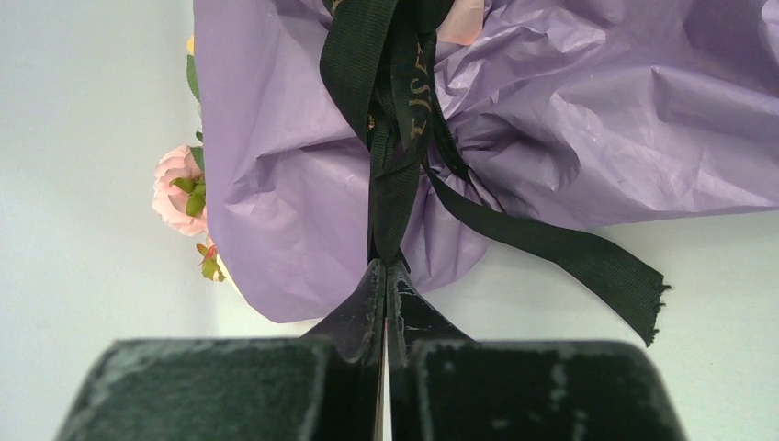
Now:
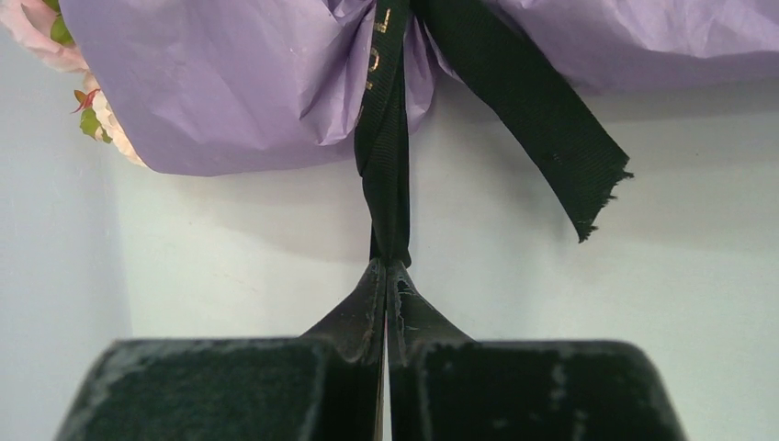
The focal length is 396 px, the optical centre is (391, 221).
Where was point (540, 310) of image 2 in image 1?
out of view
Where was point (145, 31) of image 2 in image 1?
[272, 256]
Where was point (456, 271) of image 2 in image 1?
hidden
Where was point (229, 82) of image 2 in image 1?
[330, 288]
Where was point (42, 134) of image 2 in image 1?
[161, 256]
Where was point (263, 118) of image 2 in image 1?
hidden
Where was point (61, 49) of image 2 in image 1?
[192, 220]
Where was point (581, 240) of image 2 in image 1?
hidden
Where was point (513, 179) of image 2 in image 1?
hidden
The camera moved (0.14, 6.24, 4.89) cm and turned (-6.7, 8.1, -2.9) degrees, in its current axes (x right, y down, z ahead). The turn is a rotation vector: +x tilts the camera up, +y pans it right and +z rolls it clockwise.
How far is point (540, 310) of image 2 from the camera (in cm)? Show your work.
Same point in image 1: out of view, so can't triangulate
Depth ≈ 15.7 cm
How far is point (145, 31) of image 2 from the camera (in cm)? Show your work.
Same point in image 1: (272, 256)
Lens distortion: small
With the camera's turn undone = (272, 256) rotated by (6.7, -8.1, 2.9) degrees = (208, 202)
Disparity in y = 202 - 31 = 171 px
Pixels from centre = 202 - 221 = -19 px
Depth = (focal length * move down - pixels from centre * move ahead) / disparity = (396 * 6.24 - (-19) * 4.89) / 171 = (2471.04 - (-92.91)) / 171 = 2563.95 / 171 = 15.0 cm
